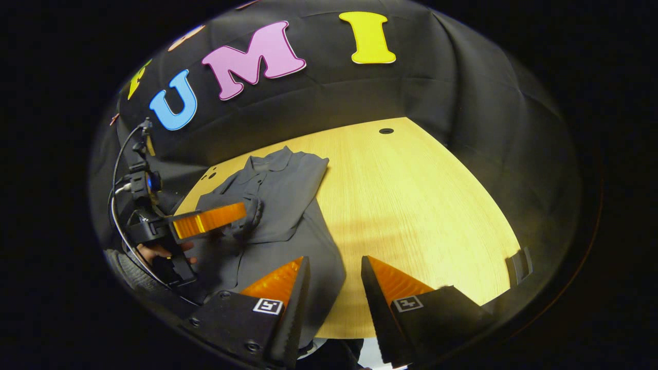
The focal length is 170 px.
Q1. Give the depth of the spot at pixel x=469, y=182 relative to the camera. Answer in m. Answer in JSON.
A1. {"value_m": 0.275}

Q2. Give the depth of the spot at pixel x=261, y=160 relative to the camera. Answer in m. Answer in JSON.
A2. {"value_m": 0.628}

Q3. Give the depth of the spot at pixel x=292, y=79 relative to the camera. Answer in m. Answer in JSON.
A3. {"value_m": 0.470}

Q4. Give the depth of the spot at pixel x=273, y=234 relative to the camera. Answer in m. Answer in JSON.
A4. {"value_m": 0.302}

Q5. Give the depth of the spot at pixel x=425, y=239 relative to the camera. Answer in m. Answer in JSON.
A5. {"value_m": 0.223}

